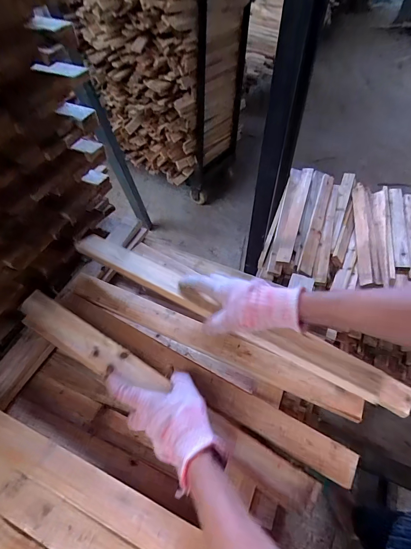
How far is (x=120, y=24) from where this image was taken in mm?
1264

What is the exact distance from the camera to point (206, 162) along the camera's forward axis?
5.571ft

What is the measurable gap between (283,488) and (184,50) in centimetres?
144.4

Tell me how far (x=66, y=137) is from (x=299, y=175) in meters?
0.89

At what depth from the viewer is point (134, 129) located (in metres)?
1.60

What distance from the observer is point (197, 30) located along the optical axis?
1.26 meters

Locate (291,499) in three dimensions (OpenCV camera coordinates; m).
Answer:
(0.101, 0.265, 0.382)

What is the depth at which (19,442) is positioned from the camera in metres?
0.41

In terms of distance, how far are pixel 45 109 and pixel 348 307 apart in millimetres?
496

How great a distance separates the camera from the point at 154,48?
129.6 centimetres

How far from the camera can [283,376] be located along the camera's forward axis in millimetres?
480

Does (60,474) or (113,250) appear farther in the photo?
(113,250)

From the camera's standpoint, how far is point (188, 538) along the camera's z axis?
356 mm

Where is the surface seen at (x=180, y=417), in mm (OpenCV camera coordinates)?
(-29, 168, 382)

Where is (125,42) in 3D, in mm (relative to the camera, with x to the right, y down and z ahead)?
(-326, -941, 1321)

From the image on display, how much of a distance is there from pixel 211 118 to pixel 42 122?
124.7 cm

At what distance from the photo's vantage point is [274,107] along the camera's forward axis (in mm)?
758

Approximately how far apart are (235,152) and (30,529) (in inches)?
67.87

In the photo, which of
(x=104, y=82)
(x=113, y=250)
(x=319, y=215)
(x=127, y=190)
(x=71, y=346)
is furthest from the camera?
(x=104, y=82)

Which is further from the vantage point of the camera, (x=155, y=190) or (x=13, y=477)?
(x=155, y=190)

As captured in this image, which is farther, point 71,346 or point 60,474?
point 71,346

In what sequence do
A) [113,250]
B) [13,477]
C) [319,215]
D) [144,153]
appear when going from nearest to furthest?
[13,477] < [113,250] < [319,215] < [144,153]

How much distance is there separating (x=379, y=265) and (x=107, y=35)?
1.35m
